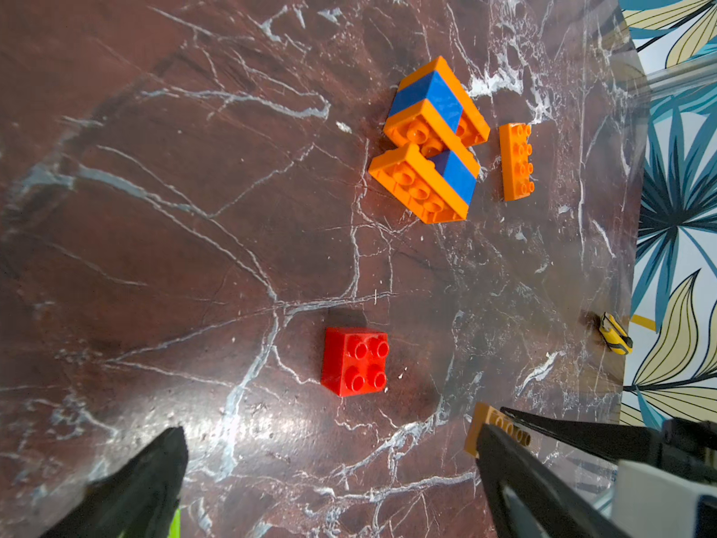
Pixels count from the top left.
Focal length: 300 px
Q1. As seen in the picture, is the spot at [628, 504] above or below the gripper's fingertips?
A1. below

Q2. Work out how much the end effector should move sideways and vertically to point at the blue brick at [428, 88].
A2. right by 5.7 centimetres / up by 9.6 centimetres

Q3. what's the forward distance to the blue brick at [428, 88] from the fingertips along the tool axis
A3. ~13.6 centimetres

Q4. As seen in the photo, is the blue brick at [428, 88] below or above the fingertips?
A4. above

